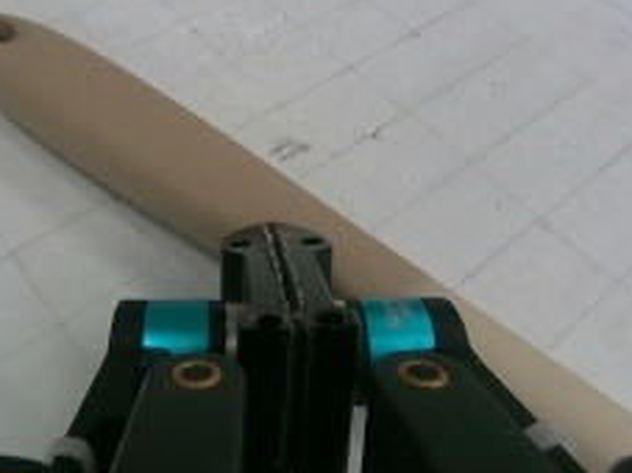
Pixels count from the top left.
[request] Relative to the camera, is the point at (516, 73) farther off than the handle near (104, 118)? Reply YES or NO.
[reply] YES.
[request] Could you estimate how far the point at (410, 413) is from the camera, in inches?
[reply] That's 2.5 inches.
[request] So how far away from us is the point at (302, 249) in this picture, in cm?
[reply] 8.9 centimetres from the camera.
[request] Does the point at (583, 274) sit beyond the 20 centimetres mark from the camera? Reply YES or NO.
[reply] NO.
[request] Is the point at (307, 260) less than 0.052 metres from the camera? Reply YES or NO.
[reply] NO.
